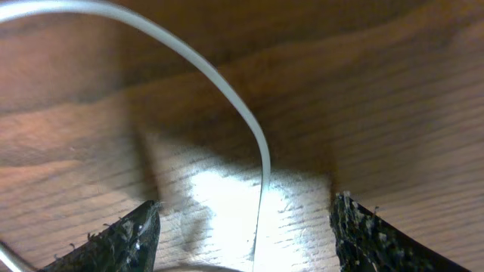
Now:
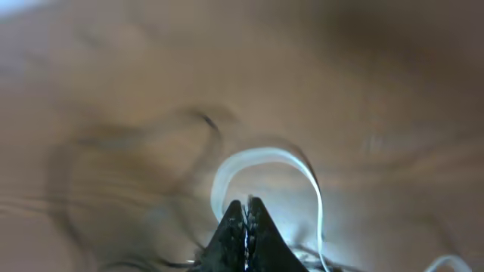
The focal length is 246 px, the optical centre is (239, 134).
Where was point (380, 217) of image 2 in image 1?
[358, 172]
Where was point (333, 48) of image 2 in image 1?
out of view
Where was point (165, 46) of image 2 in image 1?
out of view
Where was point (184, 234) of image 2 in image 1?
out of view
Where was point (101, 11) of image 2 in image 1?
out of view
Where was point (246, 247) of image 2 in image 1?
on the gripper
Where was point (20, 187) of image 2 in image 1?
out of view
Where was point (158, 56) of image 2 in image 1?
out of view
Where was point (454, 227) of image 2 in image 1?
out of view
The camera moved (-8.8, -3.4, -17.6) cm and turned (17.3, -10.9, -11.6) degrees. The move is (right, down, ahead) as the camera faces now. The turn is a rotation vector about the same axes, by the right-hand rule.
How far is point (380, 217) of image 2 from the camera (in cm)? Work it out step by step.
In image 1: (358, 172)
Lens distortion: small
With the camera's turn undone = (358, 172) rotated by (-17.3, 10.9, 11.6) degrees = (421, 302)
Disparity in y = 302 - 217 = 85 px
Pixels from centre = 302 - 134 = 168 px
Depth = (focal length * move down - pixels from centre * move ahead) / disparity = (246 * (-3.4) - 168 * (-17.6)) / 85 = (-836.4 - (-2956.8)) / 85 = 2120.4 / 85 = 24.9 cm
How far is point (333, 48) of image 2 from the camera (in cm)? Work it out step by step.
In image 1: out of view, so can't triangulate
Estimated depth ≈ 25.8 cm
